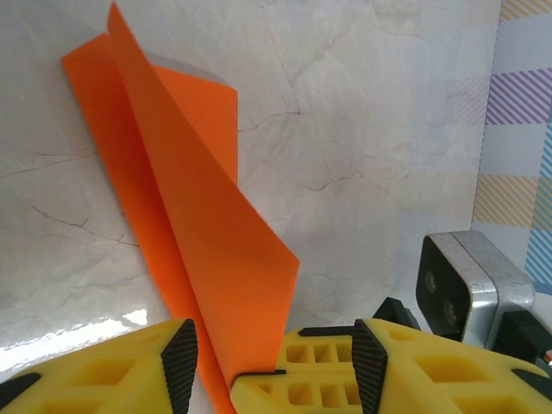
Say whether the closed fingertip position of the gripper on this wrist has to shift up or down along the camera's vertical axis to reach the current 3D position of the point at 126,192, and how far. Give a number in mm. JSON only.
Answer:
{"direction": "up", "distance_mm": 41}

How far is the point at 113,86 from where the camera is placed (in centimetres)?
11.6

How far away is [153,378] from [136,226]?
0.260 ft

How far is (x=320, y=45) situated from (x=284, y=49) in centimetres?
3.5

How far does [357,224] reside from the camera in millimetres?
269

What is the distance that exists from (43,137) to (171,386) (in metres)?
0.087

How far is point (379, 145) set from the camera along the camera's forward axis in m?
0.278

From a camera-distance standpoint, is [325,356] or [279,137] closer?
[325,356]

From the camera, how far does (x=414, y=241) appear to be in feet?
1.215

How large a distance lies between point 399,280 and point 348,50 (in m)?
0.238

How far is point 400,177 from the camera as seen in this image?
32.0 centimetres

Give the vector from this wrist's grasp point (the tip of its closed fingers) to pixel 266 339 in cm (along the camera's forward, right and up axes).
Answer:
(4.2, -0.2, -1.7)

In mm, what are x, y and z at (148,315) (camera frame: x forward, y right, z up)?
(143, -52, -46)

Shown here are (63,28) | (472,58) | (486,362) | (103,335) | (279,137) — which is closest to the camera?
(486,362)

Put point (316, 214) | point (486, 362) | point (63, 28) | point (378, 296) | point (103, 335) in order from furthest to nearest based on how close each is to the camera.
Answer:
point (378, 296) → point (316, 214) → point (103, 335) → point (63, 28) → point (486, 362)

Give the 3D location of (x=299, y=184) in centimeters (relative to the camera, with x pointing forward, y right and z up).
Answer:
(20.8, 1.7, 1.5)

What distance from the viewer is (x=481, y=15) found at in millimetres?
453

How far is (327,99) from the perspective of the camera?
0.217m

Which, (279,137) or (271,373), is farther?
(279,137)

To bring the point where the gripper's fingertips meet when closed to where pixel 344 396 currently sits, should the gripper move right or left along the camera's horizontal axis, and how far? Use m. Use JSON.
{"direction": "right", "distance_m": 0.030}

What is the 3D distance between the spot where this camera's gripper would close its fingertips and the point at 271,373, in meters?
0.068

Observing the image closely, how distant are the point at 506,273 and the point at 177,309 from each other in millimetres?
132

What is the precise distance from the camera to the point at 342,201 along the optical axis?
248mm

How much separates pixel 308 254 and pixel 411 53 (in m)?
0.214

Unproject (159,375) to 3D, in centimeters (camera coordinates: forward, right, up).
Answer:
(6.6, -2.2, -3.3)

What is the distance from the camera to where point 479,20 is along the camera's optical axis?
445mm

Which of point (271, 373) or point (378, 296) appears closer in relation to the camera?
point (271, 373)
